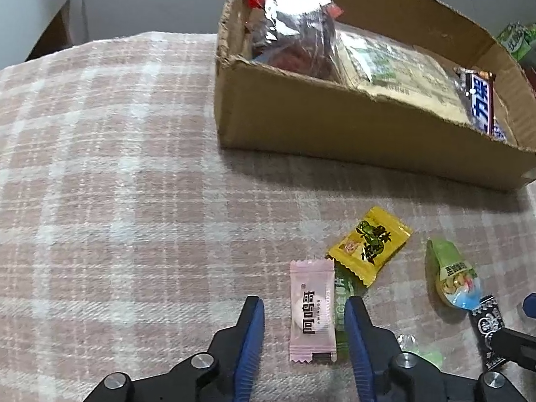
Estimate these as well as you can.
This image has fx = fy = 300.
With pixel rows counted downward from the top edge, which has the smaller row number, the pink candy wrapper or the yellow packet at [381, 235]? Answer in JSON.
Answer: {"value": "the yellow packet"}
With a dark bar growing down from the image's top, would the yellow packet at [381, 235] stay uncovered longer than the pink candy wrapper? Answer in JSON.
Answer: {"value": "no"}
To slide the yellow packet at [381, 235] to the nearest side edge of the photo, which way should it move, left or right? Answer in JSON.
Answer: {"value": "right"}
